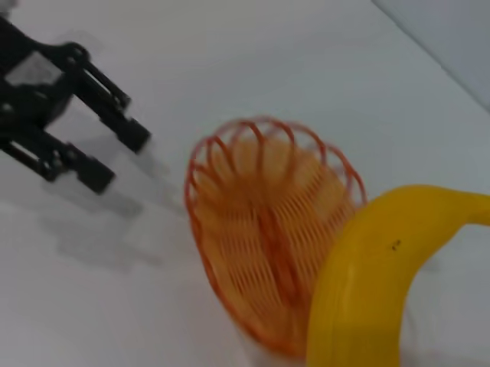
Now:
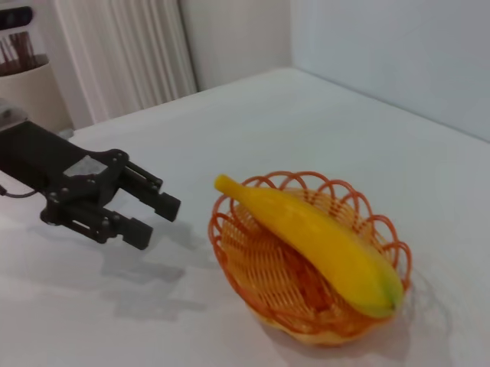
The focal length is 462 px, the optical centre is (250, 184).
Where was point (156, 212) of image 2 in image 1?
[118, 138]
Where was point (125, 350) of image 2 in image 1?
[65, 304]
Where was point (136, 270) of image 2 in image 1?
[84, 193]
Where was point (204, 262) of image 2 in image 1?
[167, 201]
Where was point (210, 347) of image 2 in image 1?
[164, 319]
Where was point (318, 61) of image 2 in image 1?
out of view
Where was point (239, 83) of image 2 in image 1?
out of view
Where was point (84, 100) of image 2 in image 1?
out of view
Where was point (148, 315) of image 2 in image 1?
[95, 261]
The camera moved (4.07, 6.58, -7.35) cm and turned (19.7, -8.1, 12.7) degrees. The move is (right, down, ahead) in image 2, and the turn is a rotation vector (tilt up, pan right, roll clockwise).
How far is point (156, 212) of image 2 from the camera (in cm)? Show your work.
Same point in image 1: (118, 138)
Lens distortion: small
Corrected for the turn = (118, 138) rotated by (-19.7, 8.1, -12.7) degrees = (194, 321)
Shift in y = 321 − 212 = 109 px
Pixels from centre = 321 − 184 = 137 px
Depth = (focal length × move down − pixels from centre × move ahead) ÷ shift = (462 × 6.58 − 137 × (-7.35)) ÷ 109 = (3039.96 − (-1006.95)) ÷ 109 = 4046.91 ÷ 109 = 37.1 cm
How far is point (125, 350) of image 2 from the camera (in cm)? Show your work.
Same point in image 1: (65, 304)
Lens distortion: small
Corrected for the turn = (65, 304) rotated by (-19.7, 8.1, -12.7) degrees = (165, 526)
Shift in y = 526 − 350 = 176 px
Pixels from centre = 526 − 184 = 342 px
Depth = (focal length × move down − pixels from centre × move ahead) ÷ shift = (462 × 6.58 − 342 × (-7.35)) ÷ 176 = (3039.96 − (-2513.7)) ÷ 176 = 5553.66 ÷ 176 = 31.6 cm
